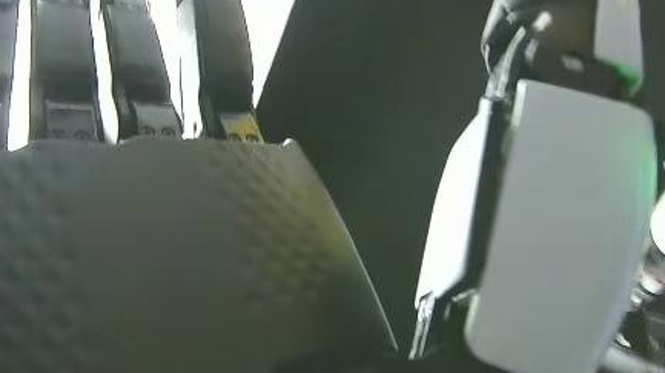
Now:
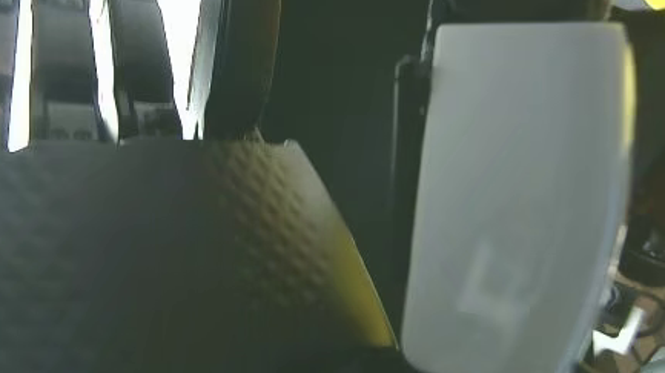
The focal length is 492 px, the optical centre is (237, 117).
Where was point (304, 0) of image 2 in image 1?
out of view
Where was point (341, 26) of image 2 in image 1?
out of view
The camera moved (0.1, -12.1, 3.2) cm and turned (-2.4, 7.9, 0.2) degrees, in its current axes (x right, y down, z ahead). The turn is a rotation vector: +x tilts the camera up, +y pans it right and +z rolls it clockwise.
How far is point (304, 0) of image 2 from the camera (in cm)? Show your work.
Same point in image 1: out of view, so can't triangulate
Depth: about 71.6 cm
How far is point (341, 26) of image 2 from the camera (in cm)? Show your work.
Same point in image 1: out of view, so can't triangulate
Depth: about 71.5 cm
